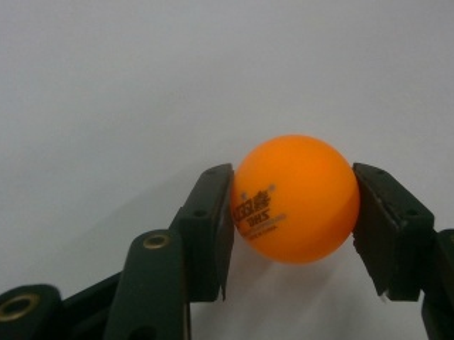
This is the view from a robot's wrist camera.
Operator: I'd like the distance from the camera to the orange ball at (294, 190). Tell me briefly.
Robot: Somewhere near 6.7cm.
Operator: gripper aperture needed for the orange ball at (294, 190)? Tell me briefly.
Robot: Somewhere near 3.2cm.
